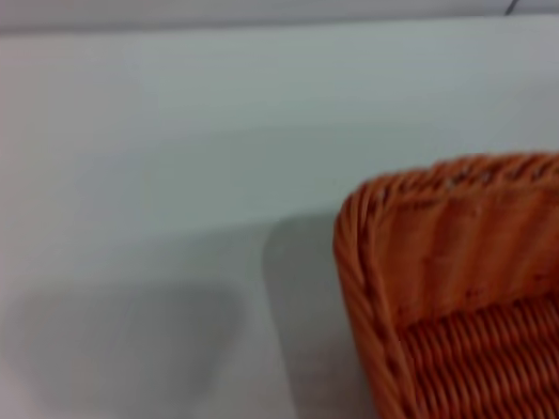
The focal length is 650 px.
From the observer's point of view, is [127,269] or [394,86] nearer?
[127,269]

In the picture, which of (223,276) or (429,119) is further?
(429,119)

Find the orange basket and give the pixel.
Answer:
[492,301]

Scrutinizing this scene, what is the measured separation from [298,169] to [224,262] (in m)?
0.070

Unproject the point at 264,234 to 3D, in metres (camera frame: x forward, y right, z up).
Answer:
(0.323, -0.007, -0.013)

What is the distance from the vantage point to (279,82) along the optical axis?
0.379 meters

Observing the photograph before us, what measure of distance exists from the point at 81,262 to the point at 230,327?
0.243ft

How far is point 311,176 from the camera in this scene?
13.69 inches

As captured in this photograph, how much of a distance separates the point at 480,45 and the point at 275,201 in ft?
0.666

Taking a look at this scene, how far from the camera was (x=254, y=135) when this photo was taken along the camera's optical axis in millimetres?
354

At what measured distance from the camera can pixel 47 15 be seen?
1.176ft

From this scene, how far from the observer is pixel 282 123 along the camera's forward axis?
1.189 ft

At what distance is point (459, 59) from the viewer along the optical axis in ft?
1.403

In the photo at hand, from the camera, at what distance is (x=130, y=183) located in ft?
1.059

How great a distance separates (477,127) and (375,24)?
9.7cm

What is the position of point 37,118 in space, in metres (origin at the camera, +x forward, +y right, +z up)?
(0.334, -0.124, 0.047)

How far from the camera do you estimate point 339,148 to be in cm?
36.2

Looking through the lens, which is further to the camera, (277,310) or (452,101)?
(452,101)
